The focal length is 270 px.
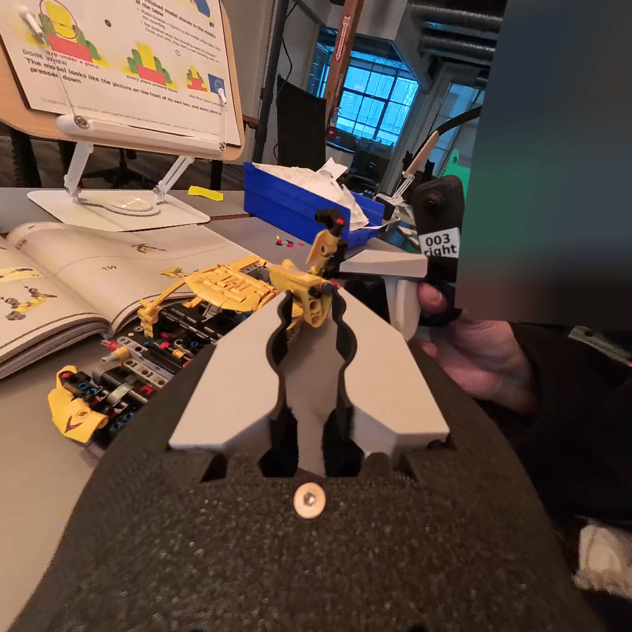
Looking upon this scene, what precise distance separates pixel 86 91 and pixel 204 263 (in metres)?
0.219

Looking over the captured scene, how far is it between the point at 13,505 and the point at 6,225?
0.363 metres

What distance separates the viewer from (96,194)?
45.7 cm

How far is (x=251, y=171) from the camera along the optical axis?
57.5 cm

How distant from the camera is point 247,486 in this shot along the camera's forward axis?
0.169ft

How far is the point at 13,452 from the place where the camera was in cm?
15.7

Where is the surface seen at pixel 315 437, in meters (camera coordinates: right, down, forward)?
(-0.001, 0.100, 0.219)

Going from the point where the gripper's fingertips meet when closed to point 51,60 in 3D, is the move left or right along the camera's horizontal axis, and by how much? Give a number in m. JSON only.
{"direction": "left", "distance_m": 0.273}

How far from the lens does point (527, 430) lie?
0.791 feet

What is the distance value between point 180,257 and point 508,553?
0.425m

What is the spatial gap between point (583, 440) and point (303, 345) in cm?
27.2

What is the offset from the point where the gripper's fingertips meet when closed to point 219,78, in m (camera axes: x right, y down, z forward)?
(-0.156, -0.371, 0.278)

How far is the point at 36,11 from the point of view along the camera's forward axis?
10.31 inches

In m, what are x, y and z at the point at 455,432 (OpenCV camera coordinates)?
(0.035, 0.029, 0.066)

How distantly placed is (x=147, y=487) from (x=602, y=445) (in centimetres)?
33.0

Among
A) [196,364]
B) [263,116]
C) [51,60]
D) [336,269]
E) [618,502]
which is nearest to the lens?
[196,364]

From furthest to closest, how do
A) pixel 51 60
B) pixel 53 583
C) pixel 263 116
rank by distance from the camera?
1. pixel 263 116
2. pixel 51 60
3. pixel 53 583

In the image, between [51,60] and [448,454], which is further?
[51,60]

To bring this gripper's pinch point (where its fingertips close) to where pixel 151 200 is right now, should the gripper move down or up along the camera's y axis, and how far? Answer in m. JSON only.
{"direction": "up", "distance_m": 0.208}

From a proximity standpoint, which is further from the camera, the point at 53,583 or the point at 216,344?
the point at 216,344

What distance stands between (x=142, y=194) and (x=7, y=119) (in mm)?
268

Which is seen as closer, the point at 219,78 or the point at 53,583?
the point at 53,583

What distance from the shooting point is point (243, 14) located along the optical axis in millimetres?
3546

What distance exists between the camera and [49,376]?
0.649ft

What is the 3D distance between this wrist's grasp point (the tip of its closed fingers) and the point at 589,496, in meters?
0.312

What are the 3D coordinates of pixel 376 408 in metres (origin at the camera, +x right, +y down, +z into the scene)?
(0.016, 0.025, 0.072)

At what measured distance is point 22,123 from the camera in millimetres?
268
